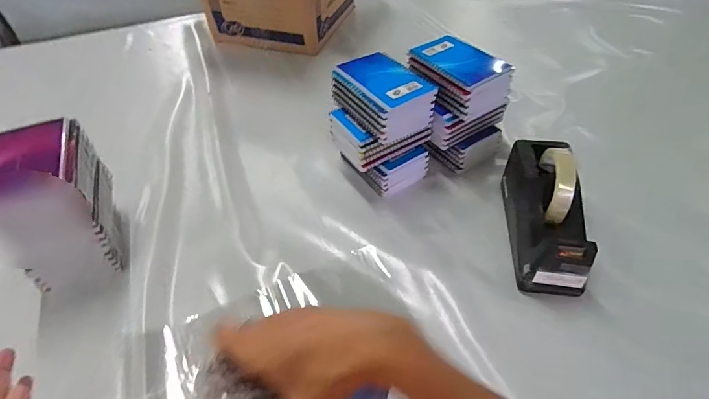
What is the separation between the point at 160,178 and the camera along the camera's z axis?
0.69 metres

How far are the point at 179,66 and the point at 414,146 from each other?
0.65 m

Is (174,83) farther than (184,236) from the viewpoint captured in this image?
Yes

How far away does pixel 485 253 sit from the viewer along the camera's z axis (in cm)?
56.2

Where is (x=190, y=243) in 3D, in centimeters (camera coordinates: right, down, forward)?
(-23.8, 6.4, 58.5)

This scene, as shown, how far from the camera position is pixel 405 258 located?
0.55 m

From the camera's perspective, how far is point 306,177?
0.67 meters

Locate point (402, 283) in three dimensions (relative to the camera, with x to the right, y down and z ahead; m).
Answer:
(0.060, 0.106, 0.510)

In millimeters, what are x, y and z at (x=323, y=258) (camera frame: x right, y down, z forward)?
(-42, 79, 547)

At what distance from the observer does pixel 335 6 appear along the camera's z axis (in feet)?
3.32

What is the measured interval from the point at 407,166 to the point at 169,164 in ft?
1.37

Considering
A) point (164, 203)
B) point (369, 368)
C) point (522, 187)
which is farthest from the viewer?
point (164, 203)

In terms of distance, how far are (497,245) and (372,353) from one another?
1.287 ft

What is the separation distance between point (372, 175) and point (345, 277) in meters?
0.17

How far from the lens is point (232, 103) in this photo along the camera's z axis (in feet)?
2.81

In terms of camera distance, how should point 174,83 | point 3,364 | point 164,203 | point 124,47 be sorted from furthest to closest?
point 124,47
point 174,83
point 164,203
point 3,364

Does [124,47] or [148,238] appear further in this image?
[124,47]

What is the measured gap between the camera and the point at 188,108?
835mm

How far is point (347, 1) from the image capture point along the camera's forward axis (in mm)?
1120

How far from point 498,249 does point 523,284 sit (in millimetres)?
71

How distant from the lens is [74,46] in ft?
3.40

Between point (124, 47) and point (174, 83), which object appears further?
point (124, 47)

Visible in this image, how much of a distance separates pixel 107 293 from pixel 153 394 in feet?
0.57
